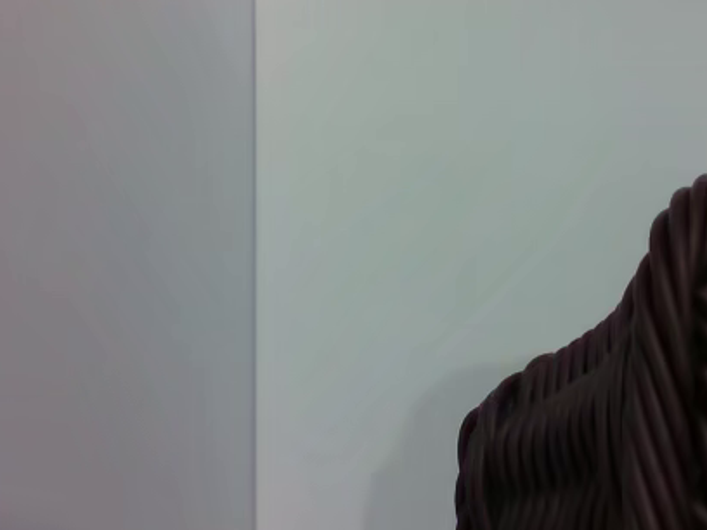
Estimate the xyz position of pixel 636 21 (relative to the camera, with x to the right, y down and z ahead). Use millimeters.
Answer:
(120, -103, 442)

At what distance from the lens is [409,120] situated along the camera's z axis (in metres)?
0.445

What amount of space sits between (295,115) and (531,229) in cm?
11.0

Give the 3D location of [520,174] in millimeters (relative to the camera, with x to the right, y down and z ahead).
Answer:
(68, -37, 429)

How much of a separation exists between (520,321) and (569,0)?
147 millimetres

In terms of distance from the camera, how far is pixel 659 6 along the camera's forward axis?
0.443 metres

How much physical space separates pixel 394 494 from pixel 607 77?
0.193m

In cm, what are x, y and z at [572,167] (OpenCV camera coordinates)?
(8.9, -4.0, 42.5)

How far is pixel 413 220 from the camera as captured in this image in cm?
42.8

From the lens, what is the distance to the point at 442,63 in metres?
0.453

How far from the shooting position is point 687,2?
0.441m

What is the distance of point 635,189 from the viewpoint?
417 mm

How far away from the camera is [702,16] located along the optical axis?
1.436 ft

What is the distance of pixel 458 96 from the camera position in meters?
0.446

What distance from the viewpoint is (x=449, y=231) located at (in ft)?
1.395

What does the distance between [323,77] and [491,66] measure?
72mm
